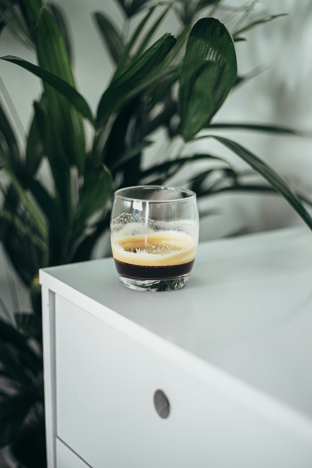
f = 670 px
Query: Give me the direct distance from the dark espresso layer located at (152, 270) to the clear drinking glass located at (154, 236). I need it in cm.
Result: 3.1 cm
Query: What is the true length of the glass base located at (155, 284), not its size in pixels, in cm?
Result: 5.5 cm
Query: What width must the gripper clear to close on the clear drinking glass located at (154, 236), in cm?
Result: 7.6 cm
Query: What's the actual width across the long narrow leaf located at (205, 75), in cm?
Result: 5.0 cm
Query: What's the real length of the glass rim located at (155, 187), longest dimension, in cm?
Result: 7.4 cm
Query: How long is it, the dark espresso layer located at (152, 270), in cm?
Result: 6.4 cm
